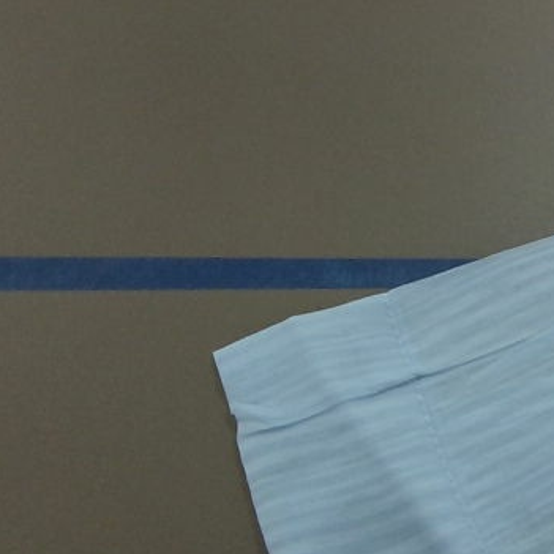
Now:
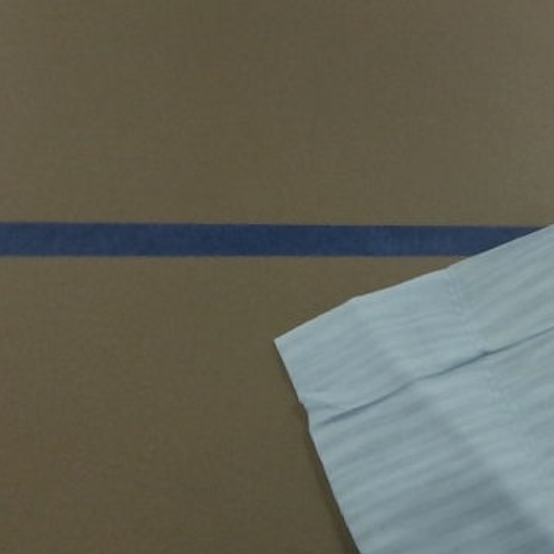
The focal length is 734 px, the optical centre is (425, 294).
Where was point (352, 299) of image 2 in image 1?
[291, 317]
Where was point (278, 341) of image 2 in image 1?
[216, 354]
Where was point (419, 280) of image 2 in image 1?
[359, 301]
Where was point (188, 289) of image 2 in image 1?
[130, 302]
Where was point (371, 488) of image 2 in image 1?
[294, 505]
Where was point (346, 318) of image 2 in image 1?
[283, 336]
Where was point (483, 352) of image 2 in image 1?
[417, 375]
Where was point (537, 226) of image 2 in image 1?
[484, 255]
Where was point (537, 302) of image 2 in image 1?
[474, 328]
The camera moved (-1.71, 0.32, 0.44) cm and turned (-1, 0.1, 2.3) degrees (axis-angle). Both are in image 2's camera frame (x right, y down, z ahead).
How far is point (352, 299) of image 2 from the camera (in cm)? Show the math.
Match in image 1: (291, 317)
Lens distortion: small
Without the rotation = (291, 317) rotated by (1, -0.1, -2.3) degrees = (291, 310)
Parallax in x = 291 - 352 = -61 px
Pixels from centre = 291 - 425 = -134 px
Depth = (focal length * move right - pixels from centre * move ahead) / parallax = (734 * (-1.71) - (-134) * 0.44) / (-61) = (-1255.14 - (-58.96)) / (-61) = -1196.18 / (-61) = 19.6 cm
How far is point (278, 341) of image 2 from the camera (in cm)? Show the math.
Match in image 1: (216, 354)
Lens distortion: small
Without the rotation = (216, 354) rotated by (1, -0.1, -2.3) degrees = (217, 350)
Parallax in x = 217 - 278 = -61 px
Pixels from centre = 217 - 425 = -208 px
Depth = (focal length * move right - pixels from centre * move ahead) / parallax = (734 * (-1.71) - (-208) * 0.44) / (-61) = (-1255.14 - (-91.52)) / (-61) = -1163.62 / (-61) = 19.1 cm
